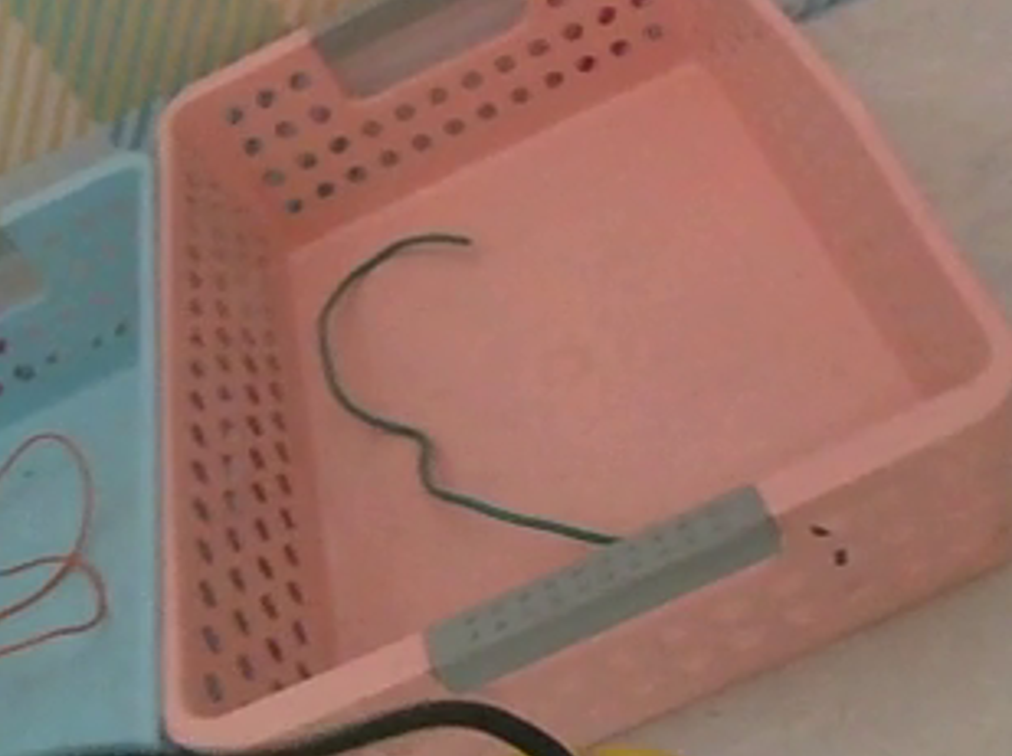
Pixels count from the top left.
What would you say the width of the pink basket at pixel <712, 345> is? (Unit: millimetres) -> Looks like 209 millimetres.
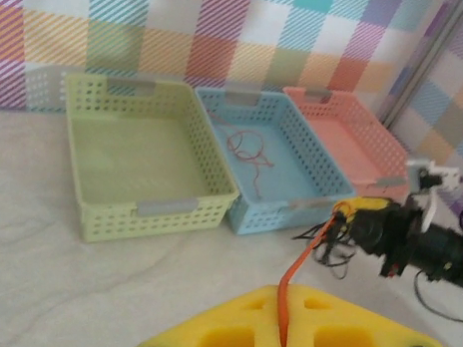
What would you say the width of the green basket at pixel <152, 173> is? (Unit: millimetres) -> Looks like 223 millimetres.
